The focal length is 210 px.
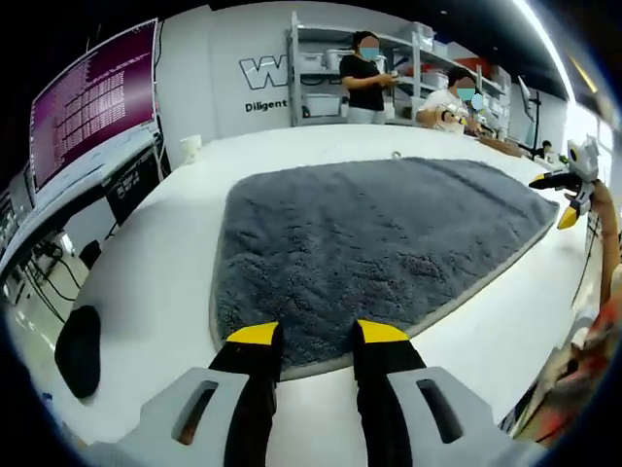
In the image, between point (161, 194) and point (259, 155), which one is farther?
point (259, 155)

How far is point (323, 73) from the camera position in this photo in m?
1.688

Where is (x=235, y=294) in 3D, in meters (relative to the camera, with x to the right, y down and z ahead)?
(-0.062, 0.047, 0.146)

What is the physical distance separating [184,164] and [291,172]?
1.491 ft

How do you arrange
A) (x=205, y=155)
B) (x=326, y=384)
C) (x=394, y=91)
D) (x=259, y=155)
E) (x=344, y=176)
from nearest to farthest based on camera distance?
(x=326, y=384)
(x=344, y=176)
(x=259, y=155)
(x=205, y=155)
(x=394, y=91)

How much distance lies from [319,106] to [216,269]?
95.70 inches

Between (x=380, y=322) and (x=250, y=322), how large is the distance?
88 millimetres

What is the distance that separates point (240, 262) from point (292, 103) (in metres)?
2.686

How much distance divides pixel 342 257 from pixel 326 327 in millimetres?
68

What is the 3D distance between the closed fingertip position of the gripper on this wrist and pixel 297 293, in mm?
25

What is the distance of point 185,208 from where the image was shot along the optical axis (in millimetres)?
282

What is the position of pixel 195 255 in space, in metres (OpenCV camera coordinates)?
(-0.125, 0.023, 0.189)

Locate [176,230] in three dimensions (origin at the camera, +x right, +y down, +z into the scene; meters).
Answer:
(-0.188, -0.004, 0.233)

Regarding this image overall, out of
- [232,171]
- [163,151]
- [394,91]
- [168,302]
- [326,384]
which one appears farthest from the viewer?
[394,91]

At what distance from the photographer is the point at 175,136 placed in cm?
187.6

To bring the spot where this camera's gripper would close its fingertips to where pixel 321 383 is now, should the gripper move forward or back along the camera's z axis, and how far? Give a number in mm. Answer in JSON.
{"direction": "back", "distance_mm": 28}

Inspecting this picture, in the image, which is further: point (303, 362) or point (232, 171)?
point (232, 171)

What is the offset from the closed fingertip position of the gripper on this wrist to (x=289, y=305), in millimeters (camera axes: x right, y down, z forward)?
(-16, 0, 13)

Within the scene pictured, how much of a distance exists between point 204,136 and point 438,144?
242.7 centimetres

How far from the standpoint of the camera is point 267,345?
82 millimetres

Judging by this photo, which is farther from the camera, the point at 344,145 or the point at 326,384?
the point at 344,145

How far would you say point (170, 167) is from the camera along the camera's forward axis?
2050 millimetres

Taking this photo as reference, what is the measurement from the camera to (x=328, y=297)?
0.142 metres

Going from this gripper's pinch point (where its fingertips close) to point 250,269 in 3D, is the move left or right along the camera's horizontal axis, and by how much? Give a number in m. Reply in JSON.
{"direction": "left", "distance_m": 0.053}

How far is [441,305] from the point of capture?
5.02 inches

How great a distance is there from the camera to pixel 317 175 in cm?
33.8

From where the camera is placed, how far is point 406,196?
0.872ft
